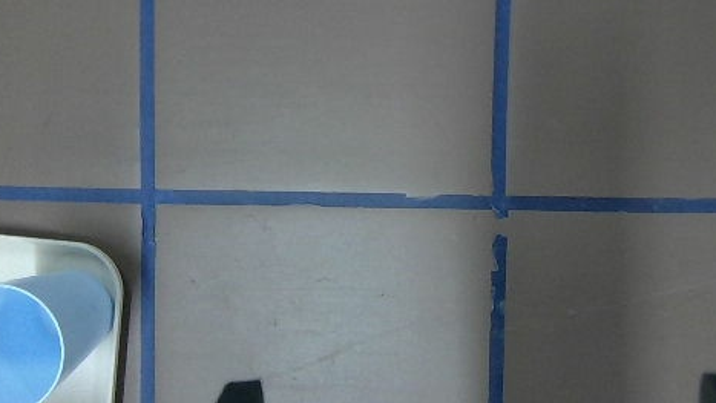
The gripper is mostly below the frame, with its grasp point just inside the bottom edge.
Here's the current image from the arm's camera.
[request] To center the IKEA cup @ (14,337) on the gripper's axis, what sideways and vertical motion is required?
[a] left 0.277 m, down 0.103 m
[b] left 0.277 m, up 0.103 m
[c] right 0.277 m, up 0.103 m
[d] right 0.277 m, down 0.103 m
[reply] a
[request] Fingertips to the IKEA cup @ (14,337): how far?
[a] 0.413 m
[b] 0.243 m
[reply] a
